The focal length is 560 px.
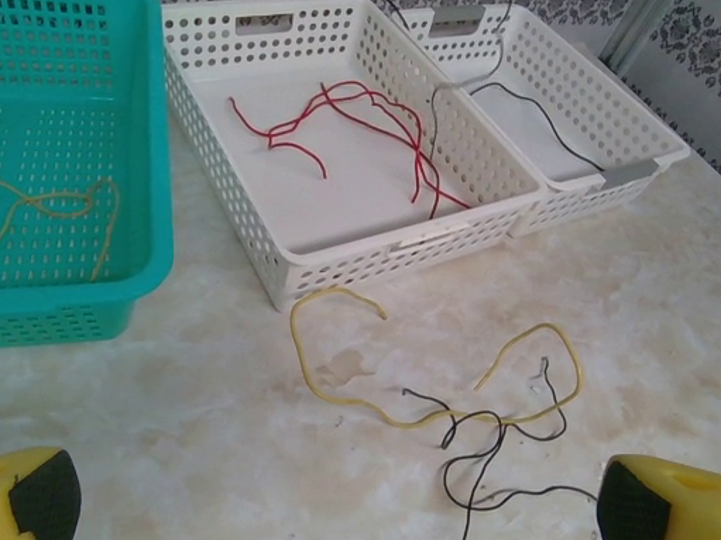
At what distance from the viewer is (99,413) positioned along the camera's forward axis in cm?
35.7

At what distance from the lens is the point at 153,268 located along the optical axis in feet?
1.025

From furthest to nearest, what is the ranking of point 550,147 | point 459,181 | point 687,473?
point 550,147 > point 459,181 > point 687,473

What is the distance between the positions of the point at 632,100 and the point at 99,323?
22.95 inches

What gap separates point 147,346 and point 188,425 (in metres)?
0.069

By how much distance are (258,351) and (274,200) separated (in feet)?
0.520

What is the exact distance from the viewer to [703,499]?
0.247 ft

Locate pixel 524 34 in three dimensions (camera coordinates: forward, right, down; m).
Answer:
(0.720, 0.209, -0.301)

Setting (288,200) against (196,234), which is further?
(288,200)

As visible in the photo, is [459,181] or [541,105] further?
[541,105]

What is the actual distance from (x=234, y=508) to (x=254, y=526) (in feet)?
0.055

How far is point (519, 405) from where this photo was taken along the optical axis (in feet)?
1.444

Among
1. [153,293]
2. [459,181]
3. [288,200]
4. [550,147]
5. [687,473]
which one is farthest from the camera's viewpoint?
[550,147]

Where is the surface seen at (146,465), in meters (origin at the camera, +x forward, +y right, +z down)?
(0.344, -0.136, 0.125)

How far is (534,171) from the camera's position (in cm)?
49.7

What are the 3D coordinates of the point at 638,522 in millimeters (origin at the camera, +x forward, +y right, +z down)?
(85, 42, 38)

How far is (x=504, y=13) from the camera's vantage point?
2.318 feet

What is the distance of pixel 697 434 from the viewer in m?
0.462

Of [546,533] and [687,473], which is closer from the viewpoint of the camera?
[687,473]

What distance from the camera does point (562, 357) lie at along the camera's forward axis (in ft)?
1.577

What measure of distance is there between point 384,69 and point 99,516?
0.525 metres

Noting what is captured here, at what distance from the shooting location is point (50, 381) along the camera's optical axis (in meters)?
0.362

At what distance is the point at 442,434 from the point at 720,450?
0.239 m
